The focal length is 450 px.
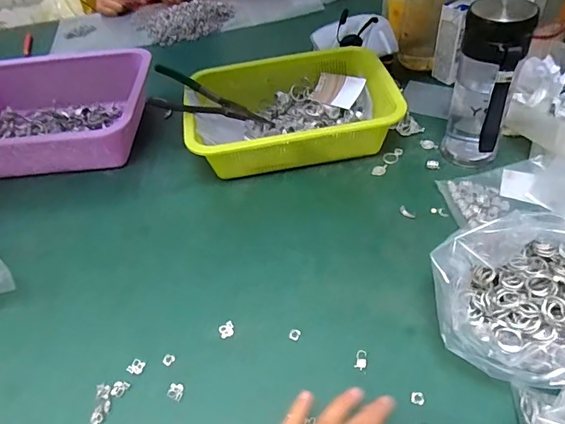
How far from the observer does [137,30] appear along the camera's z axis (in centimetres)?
92.3

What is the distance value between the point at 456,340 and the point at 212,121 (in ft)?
1.324

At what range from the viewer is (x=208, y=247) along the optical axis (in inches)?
19.89

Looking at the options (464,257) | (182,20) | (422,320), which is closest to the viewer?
(464,257)

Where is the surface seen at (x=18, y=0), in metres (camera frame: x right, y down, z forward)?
(-0.986, -0.791, 1.696)

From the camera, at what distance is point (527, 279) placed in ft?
1.237

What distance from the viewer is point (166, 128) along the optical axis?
69.2 centimetres

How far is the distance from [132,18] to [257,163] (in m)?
0.581

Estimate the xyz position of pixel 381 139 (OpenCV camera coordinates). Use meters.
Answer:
(0.123, -0.091, 0.567)

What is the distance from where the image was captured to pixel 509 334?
36.9 cm

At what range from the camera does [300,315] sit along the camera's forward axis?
0.433 meters

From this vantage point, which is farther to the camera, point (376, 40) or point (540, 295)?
point (376, 40)

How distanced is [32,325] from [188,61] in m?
0.586

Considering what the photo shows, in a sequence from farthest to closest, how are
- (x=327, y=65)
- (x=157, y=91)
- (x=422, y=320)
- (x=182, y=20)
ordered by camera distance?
(x=182, y=20)
(x=157, y=91)
(x=327, y=65)
(x=422, y=320)

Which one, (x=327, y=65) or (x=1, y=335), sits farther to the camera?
(x=327, y=65)

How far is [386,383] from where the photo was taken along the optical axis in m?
0.381

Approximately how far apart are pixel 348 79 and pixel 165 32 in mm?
417

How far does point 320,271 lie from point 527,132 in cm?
33.5

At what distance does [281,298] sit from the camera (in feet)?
1.469

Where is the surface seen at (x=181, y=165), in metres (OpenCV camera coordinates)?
(-0.139, -0.063, 0.620)

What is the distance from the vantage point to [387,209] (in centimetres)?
51.6

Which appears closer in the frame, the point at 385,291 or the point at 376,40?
the point at 385,291

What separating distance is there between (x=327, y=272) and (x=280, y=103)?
28.4 centimetres
